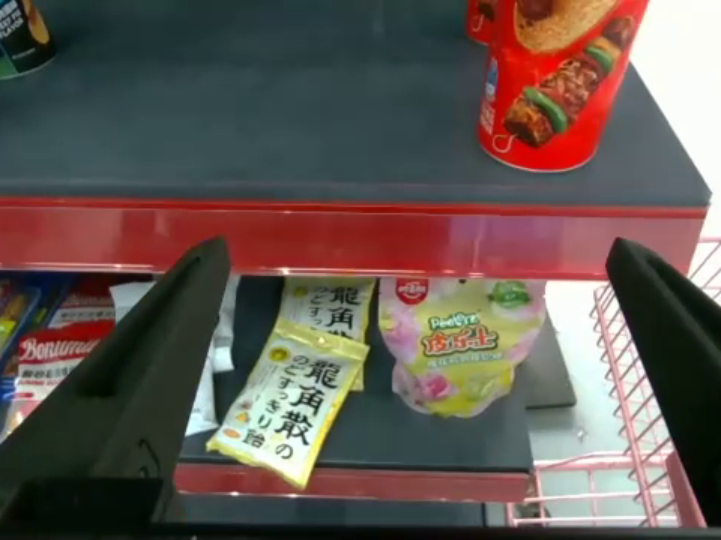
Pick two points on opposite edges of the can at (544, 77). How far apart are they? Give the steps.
Real size ~ 6.0 cm
Endpoints: (486, 68), (617, 90)
Size in the image = sqrt((617 - 486)**2 + (90 - 68)**2) = 133 px
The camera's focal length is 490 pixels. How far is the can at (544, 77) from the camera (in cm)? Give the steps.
Distance from the camera = focal length * real size / size in the image = 490 * 6.0 / 133 = 22.1 cm
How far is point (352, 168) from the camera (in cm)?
25.5
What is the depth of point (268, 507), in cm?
88.0
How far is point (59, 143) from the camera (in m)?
0.280
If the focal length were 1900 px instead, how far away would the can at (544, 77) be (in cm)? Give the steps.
Distance from the camera = focal length * real size / size in the image = 1900 * 6.0 / 133 = 85.7 cm
